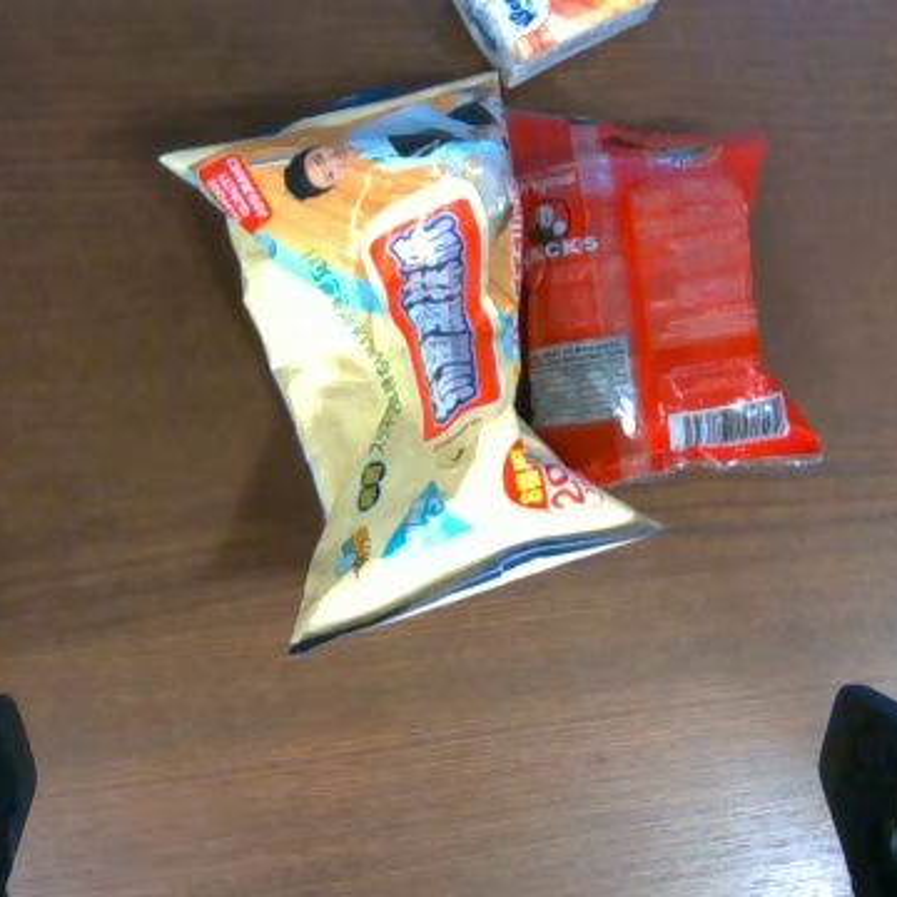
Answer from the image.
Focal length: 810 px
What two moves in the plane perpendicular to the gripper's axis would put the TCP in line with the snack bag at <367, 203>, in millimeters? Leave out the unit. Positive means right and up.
-23, 25
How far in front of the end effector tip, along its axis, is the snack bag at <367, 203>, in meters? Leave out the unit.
0.224
